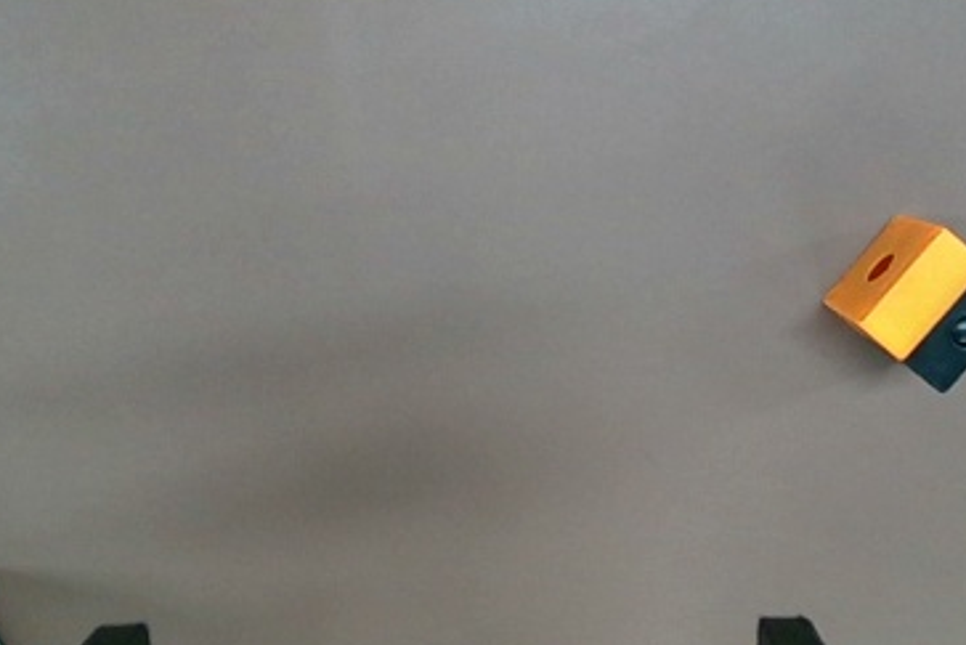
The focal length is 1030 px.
What distance is the orange block seen at [916, 269] from the camera at (cm)?
=> 56.4 cm.
Planning a pinch grasp: is the orange block seen at [916, 269] narrower than the 4 cm finger gap?
=> No.
